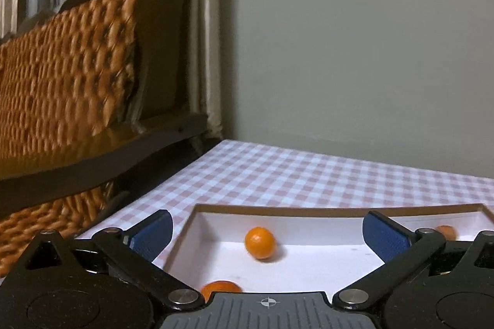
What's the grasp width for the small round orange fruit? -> 0.031 m
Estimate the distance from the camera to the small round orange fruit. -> 0.255 m
